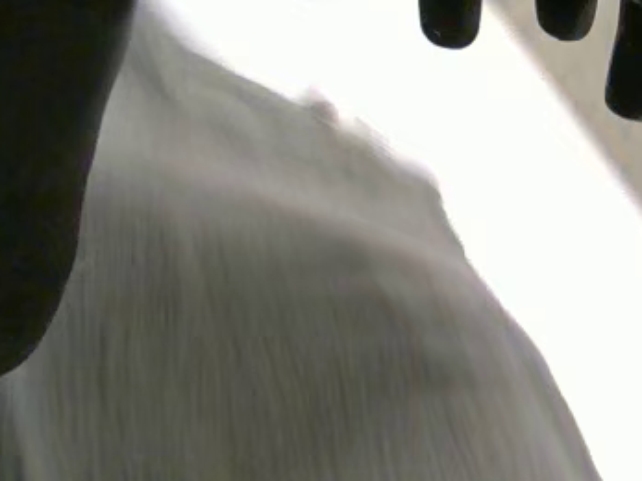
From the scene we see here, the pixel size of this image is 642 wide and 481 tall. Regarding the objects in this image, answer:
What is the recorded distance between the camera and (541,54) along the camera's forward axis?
0.786 meters

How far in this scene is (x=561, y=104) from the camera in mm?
740

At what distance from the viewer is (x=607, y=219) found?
58.0 cm

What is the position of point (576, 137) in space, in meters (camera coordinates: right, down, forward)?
(0.246, -0.100, 0.688)

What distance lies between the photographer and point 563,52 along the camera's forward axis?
762mm

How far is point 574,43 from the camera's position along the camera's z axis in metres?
0.752

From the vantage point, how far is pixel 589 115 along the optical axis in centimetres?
72.9

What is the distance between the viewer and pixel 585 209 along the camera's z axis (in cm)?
56.3

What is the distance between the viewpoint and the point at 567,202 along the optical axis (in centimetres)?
54.4

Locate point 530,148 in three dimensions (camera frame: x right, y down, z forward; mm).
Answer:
(167, -73, 573)

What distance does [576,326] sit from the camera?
1.355 ft

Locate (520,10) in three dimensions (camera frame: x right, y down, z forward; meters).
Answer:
(0.224, -0.258, 0.814)
